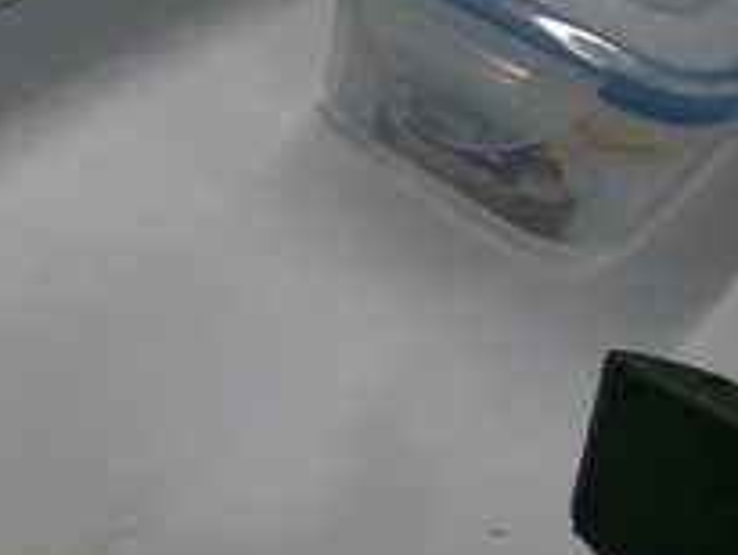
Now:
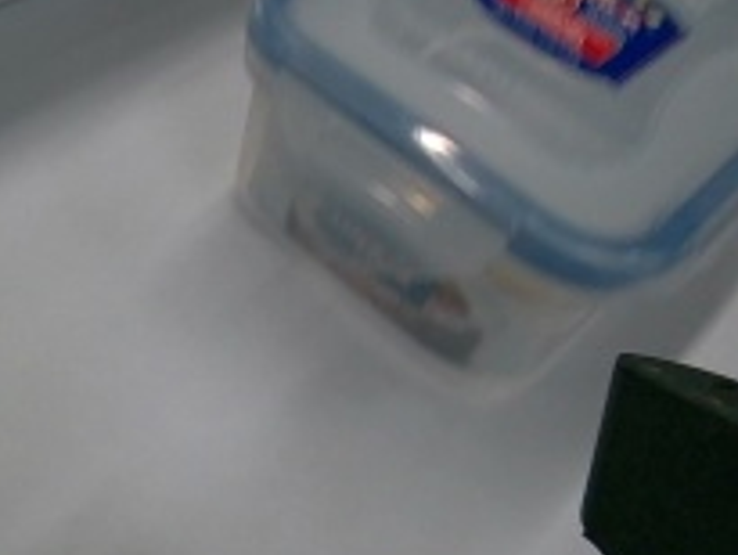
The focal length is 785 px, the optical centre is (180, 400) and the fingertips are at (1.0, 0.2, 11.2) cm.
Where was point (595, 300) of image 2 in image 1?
[688, 139]
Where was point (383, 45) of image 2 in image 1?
out of view
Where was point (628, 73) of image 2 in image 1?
out of view
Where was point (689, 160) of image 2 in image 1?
out of view
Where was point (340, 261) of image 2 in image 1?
[429, 153]
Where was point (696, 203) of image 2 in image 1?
out of view
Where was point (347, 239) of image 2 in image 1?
[437, 126]
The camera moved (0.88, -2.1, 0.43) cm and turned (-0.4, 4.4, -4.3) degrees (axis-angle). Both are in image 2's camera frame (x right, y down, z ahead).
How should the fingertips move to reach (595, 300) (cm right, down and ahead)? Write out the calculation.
Same point in image 1: (688, 139)
Lens distortion: small
Without the rotation = (688, 139) rotated by (0.4, -4.4, 4.3) degrees = (625, 180)
Disparity in y = 180 - 300 = -120 px
Pixels from centre = 180 - 400 = -220 px
Depth = (focal length * move down - pixels from centre * move ahead) / disparity = (785 * (-2.1) - (-220) * 0.43) / (-120) = (-1648.5 - (-94.6)) / (-120) = -1553.9 / (-120) = 12.9 cm
Right of the camera = (x - centre x) * depth / focal length = (595 - 180) * 12.9 / 785 = 6.8 cm
Down from the camera = (y - centre y) * depth / focal length = (300 - 400) * 12.9 / 785 = -1.6 cm
From the fingertips = (right, down, depth) - fingertips = (6.8, -1.6, 12.9) - (1.0, 0.2, 11.2) = (5.8, -1.8, 1.7) cm
Between the fingers? no
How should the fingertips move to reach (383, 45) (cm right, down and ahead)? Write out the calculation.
Same point in image 1: out of view, so can't triangulate
Depth by eye ~ 14.1 cm
Right of the camera = (x - centre x) * depth / focal length = (383 - 180) * 14.1 / 785 = 3.6 cm
Down from the camera = (y - centre y) * depth / focal length = (45 - 400) * 14.1 / 785 = -6.4 cm
From the fingertips = (right, down, depth) - fingertips = (3.6, -6.4, 14.1) - (1.0, 0.2, 11.2) = (2.6, -6.6, 2.9) cm
Between the fingers? no
